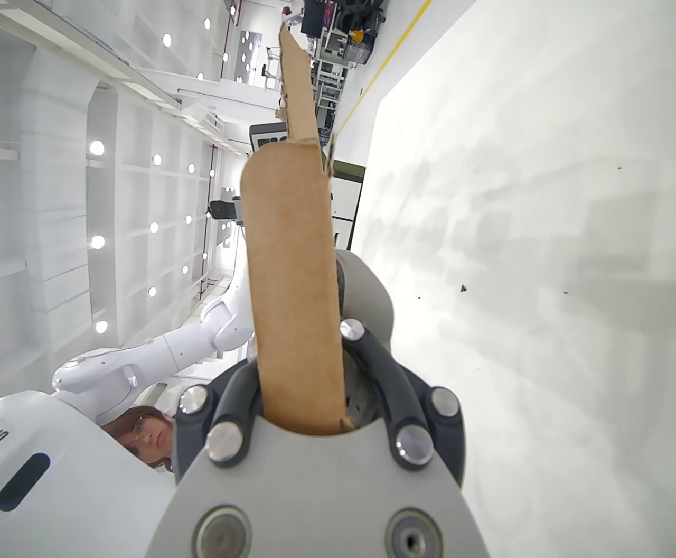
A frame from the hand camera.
The distance between the lens and the point at (448, 120) is 0.316 m.
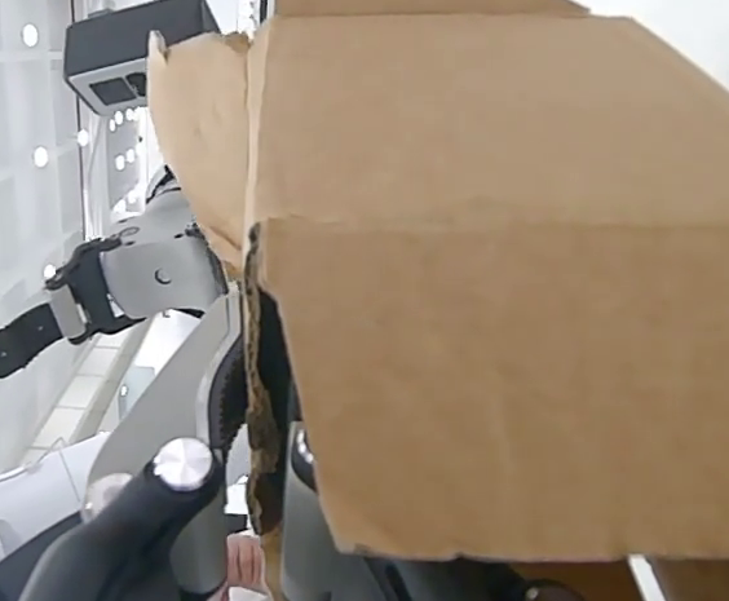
The distance between the lens and the point at (317, 162) is 0.083 m.
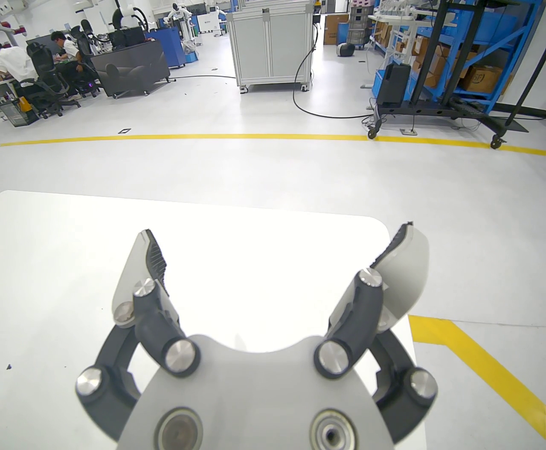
The distance between the lens and the point at (477, 301) is 0.760 m.
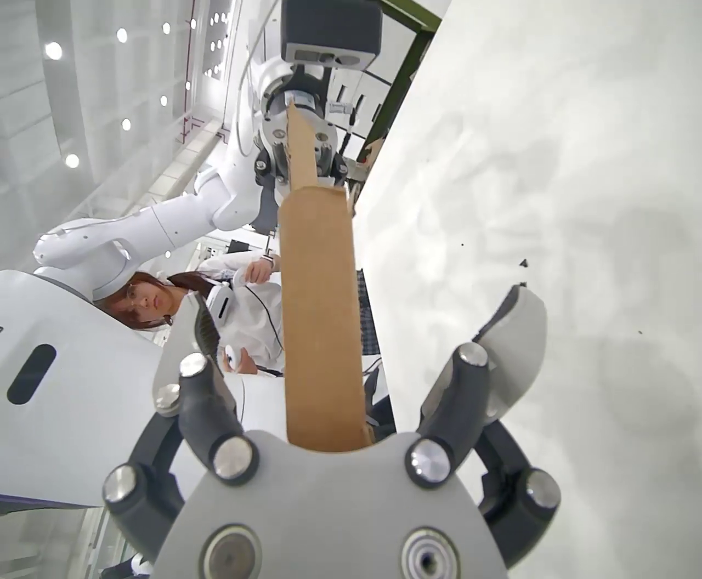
The distance between the lens and the point at (537, 88) is 0.243 m.
